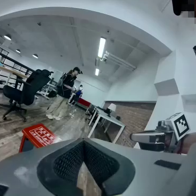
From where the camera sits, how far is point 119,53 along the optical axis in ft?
10.675

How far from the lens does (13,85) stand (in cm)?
192.8

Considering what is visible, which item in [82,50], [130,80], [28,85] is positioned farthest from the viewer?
[82,50]

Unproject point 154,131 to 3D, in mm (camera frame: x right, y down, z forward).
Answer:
(203, 113, 253)

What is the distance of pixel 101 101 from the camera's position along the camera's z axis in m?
5.917

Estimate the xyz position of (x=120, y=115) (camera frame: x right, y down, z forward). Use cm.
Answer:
(78.4, 61.9, 282.0)

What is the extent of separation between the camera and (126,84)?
3.422m

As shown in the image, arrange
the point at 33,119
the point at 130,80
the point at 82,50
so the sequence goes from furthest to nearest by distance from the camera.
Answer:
1. the point at 82,50
2. the point at 130,80
3. the point at 33,119

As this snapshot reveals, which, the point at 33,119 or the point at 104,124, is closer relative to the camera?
the point at 33,119

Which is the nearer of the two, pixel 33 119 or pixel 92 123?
pixel 33 119

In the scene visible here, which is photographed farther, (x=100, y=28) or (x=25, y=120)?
(x=100, y=28)

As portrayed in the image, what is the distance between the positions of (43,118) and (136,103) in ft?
8.256

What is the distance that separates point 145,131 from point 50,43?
622.2 centimetres

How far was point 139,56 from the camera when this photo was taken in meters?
2.751

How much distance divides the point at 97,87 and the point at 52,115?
14.858ft

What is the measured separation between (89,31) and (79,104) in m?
4.587

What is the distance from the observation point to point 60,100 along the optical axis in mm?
2047

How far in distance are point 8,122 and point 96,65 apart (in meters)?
4.514

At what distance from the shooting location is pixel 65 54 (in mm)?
5082

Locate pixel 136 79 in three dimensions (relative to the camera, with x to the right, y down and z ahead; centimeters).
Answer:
(131.2, -61.4, 266.2)

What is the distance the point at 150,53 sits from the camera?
7.588 ft

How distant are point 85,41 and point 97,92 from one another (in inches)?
138.72

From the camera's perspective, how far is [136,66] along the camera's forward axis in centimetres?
309.2
